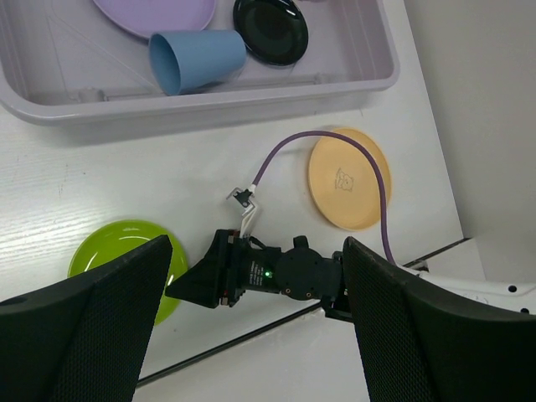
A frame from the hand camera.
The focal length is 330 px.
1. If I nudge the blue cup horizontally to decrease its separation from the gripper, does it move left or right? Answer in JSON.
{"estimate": "right"}
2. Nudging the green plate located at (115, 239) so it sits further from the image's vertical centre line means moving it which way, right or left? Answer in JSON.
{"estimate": "left"}
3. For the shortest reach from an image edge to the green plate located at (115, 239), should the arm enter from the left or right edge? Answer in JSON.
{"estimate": "left"}
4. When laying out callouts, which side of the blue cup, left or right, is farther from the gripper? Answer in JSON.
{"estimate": "left"}
